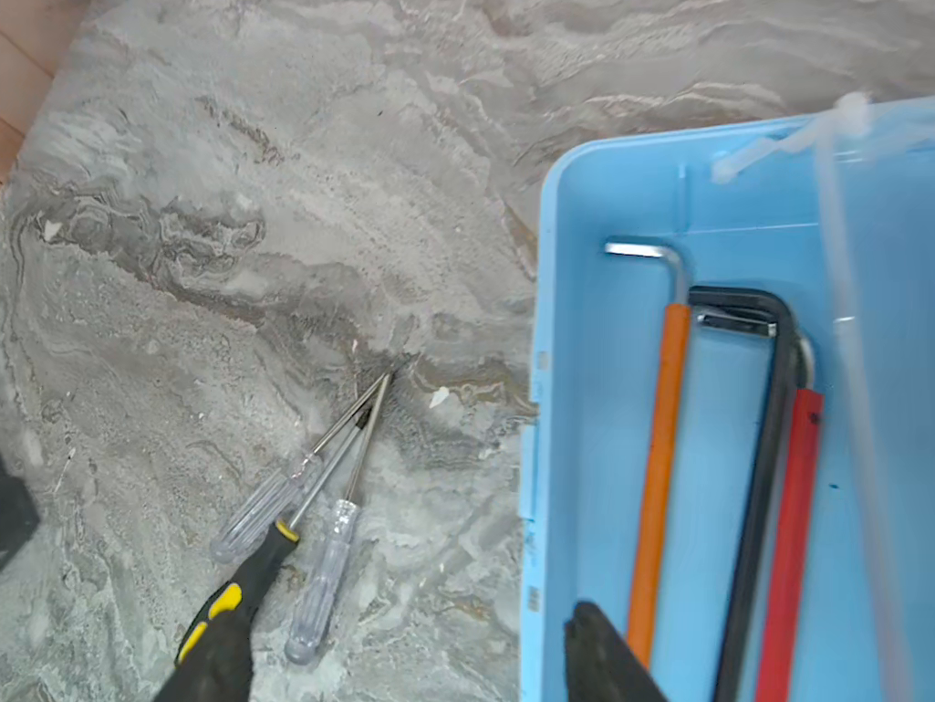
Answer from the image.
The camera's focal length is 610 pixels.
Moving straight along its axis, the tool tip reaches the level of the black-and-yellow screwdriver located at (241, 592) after 15.4 centimetres.
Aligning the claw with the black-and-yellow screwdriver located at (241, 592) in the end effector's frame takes 7.6 centimetres to the left and 18.0 centimetres down.
